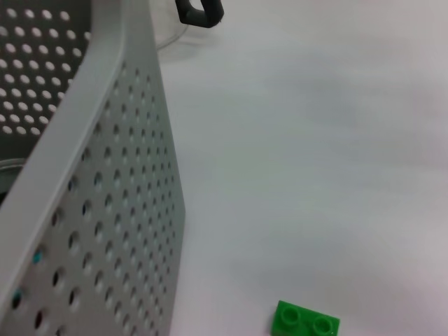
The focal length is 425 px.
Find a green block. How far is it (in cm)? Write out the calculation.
Pixel: (306, 321)
Opposite edges: (272, 318), (337, 318)
Span in pixels = 337 - 272 = 65 px
Physical span ≈ 3.2 cm
Depth = focal length × physical span / span in pixels = 425 × 3.2 / 65 = 20.9 cm
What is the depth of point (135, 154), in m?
0.153
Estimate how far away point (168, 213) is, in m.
0.204
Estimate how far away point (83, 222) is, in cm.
11.2
